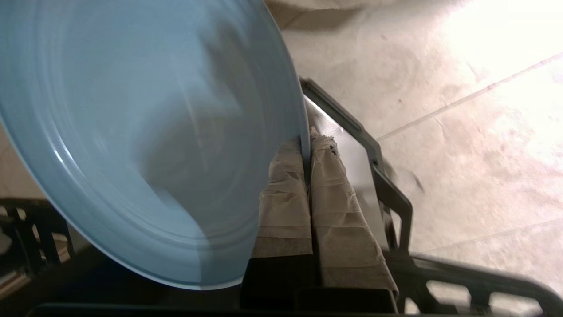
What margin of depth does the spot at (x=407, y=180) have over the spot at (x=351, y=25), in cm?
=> 9.1cm
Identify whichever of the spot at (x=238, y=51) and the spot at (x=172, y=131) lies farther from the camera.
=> the spot at (x=172, y=131)
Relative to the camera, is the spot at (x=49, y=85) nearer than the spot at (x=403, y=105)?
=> yes
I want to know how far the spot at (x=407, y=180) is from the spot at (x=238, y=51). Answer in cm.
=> 64.4cm
